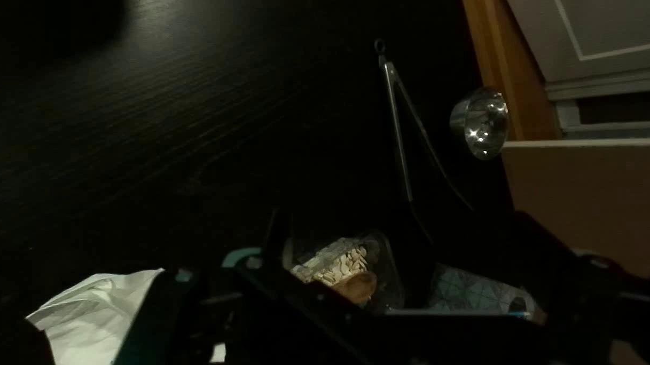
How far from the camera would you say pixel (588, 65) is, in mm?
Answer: 1927 millimeters
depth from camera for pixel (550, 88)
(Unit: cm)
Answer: 211.0 centimeters
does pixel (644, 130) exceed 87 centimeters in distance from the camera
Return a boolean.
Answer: True
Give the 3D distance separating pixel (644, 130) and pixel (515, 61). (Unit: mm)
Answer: 789 millimeters
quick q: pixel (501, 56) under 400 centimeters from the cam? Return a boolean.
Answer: True
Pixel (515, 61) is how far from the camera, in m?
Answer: 1.944 meters
